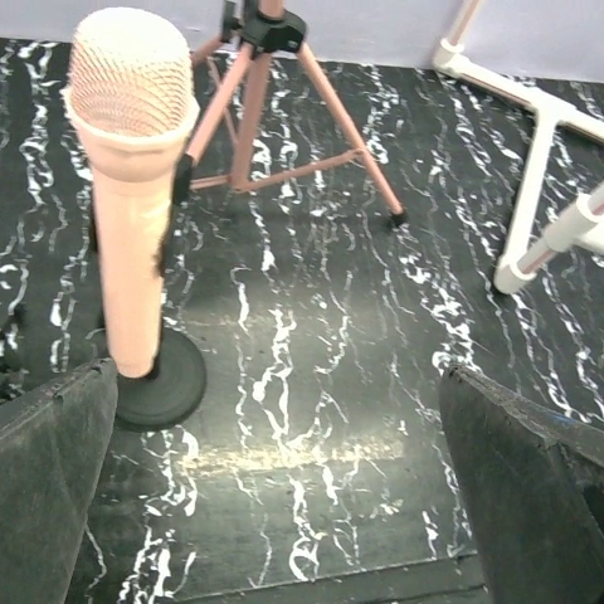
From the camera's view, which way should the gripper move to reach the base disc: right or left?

Left

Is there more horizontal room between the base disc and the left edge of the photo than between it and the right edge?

No

